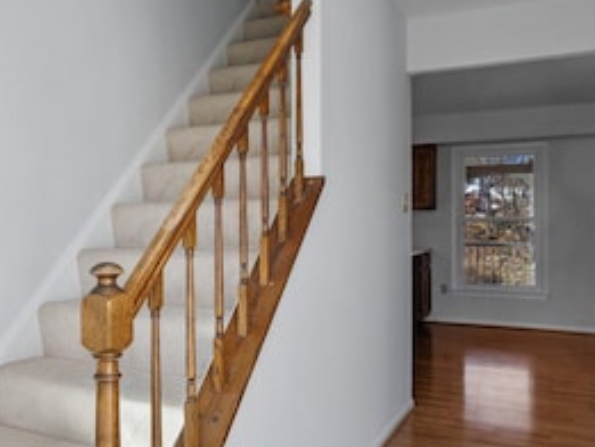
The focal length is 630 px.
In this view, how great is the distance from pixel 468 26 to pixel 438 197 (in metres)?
4.18

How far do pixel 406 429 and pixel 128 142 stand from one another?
2.20 m

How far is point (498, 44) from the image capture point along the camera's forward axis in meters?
3.64

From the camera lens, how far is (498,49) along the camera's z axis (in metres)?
3.64

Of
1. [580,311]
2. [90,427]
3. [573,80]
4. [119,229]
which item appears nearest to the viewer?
[90,427]

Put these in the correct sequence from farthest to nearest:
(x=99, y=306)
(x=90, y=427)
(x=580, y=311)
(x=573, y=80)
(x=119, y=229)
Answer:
(x=580, y=311) → (x=573, y=80) → (x=119, y=229) → (x=90, y=427) → (x=99, y=306)

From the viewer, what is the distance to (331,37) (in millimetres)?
2591

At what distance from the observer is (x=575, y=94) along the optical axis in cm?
637

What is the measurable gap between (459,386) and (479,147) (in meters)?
3.66

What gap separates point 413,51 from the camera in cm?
381

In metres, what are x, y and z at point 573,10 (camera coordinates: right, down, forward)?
(1.41, -1.10, 3.49)

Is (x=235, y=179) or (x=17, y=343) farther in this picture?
(x=235, y=179)

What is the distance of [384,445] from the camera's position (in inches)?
129

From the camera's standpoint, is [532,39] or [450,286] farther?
[450,286]

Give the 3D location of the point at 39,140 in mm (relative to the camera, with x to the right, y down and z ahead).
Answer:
(-1051, -335, 2440)

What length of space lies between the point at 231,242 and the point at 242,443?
0.88 m

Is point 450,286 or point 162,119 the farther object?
point 450,286

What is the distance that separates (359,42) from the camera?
116 inches

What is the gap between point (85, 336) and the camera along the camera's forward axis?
4.16 feet

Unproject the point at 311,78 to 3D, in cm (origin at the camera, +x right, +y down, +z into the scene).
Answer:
(4, -56, 246)

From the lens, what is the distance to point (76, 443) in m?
1.98

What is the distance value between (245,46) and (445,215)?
4506 mm

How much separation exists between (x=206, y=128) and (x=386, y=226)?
1086mm
